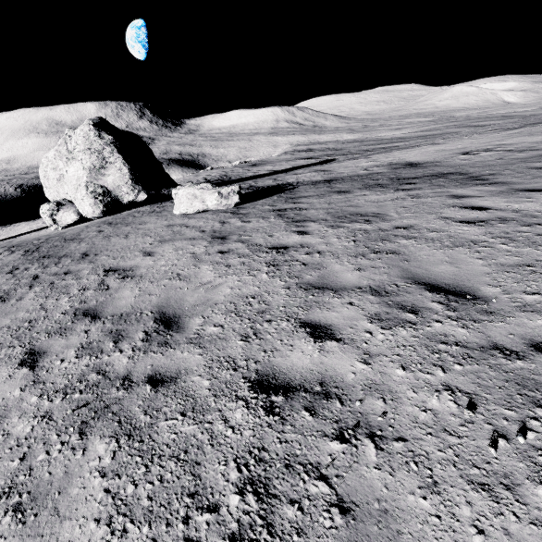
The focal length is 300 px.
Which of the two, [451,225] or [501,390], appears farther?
[451,225]

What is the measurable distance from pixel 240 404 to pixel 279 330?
122 cm

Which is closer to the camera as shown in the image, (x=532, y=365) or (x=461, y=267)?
(x=532, y=365)

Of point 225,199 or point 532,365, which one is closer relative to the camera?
point 532,365

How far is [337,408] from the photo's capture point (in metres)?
2.69

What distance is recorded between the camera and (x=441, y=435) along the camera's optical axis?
91.9 inches

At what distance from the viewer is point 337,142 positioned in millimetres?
80595

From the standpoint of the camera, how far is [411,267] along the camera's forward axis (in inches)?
195

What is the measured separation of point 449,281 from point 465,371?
186 cm

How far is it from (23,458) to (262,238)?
596 cm

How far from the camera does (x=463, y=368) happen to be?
2.90 metres

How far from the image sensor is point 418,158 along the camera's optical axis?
16.1m

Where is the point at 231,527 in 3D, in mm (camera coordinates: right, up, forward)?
(-270, -1741, 1950)

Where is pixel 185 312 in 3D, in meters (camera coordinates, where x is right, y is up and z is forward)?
(-1.39, -0.67, 4.74)

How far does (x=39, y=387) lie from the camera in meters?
3.56

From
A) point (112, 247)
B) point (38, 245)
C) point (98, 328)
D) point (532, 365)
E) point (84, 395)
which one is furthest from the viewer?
point (38, 245)

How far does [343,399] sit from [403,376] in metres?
0.66

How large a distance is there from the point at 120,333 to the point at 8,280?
561cm

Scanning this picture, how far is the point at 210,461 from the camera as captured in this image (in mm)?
2387

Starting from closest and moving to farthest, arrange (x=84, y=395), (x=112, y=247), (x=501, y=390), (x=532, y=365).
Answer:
1. (x=501, y=390)
2. (x=532, y=365)
3. (x=84, y=395)
4. (x=112, y=247)

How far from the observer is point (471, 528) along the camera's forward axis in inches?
70.7

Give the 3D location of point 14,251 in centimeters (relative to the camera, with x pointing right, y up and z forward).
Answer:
(-977, 75, 1105)

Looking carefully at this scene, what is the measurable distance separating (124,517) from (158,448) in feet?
1.75
